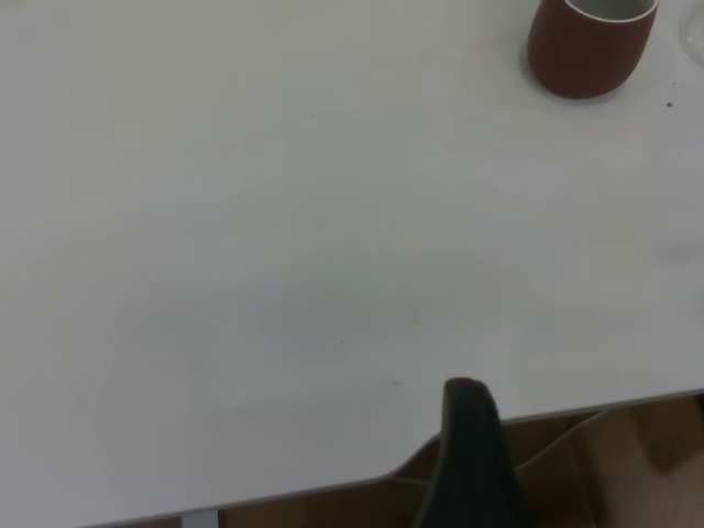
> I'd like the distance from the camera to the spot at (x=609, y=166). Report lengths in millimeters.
543 mm
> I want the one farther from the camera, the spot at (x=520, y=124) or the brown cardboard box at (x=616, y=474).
the brown cardboard box at (x=616, y=474)
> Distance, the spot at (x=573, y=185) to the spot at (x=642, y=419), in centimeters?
86.6 cm
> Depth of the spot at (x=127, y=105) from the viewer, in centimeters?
55.7 cm
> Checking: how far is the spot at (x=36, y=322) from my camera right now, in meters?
0.476 m
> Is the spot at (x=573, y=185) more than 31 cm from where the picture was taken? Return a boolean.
true
